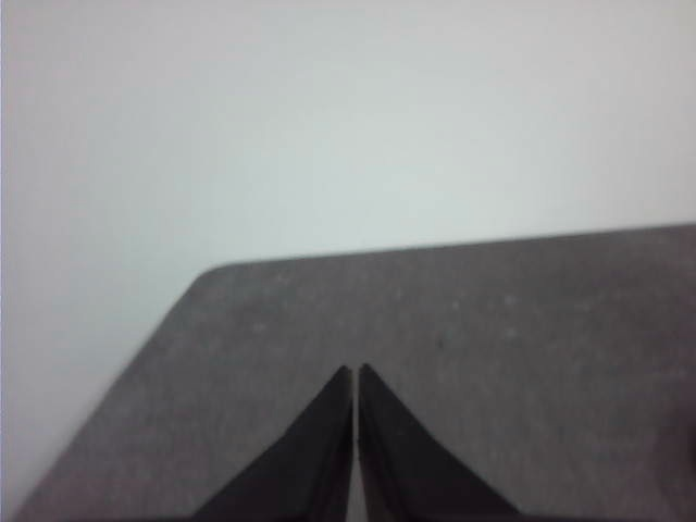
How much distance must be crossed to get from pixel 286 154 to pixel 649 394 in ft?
1.698

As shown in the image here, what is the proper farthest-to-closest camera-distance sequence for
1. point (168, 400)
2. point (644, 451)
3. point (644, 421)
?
point (168, 400), point (644, 421), point (644, 451)

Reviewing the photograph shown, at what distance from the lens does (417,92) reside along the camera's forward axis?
66.9cm

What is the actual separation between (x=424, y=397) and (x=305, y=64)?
45.5 centimetres

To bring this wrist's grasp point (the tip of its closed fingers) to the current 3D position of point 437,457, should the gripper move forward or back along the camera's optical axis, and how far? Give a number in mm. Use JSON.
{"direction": "back", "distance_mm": 43}

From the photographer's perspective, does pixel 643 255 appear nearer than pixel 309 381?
No

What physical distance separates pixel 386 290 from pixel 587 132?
0.360m

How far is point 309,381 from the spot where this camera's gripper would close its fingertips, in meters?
0.373

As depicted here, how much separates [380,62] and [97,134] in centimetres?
39.9

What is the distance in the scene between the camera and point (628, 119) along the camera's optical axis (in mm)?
682

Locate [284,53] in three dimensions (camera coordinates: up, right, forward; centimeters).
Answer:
(27.2, -9.4, 64.9)

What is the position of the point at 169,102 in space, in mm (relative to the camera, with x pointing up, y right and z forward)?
(215, -253, 671)

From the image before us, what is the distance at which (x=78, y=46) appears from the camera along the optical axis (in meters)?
0.642

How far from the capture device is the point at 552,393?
0.432 m

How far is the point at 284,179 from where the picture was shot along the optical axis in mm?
713

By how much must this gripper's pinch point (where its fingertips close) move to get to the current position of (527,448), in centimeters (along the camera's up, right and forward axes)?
(-11.3, 13.0, 25.5)

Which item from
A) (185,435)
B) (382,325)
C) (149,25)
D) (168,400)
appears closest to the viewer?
(185,435)

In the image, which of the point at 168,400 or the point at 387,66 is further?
the point at 387,66

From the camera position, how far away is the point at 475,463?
36.9cm

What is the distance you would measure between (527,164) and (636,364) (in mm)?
343

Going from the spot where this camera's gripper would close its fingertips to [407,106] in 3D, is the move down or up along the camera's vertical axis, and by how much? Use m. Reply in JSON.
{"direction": "up", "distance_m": 0.242}

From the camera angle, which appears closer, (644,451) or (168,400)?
(644,451)

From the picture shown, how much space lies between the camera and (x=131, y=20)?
24.86 inches

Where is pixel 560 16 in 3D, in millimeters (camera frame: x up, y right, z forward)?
(314, 262, 636)

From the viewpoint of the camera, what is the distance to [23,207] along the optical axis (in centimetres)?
72.2

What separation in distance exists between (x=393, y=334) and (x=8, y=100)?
602mm

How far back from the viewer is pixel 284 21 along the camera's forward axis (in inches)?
24.97
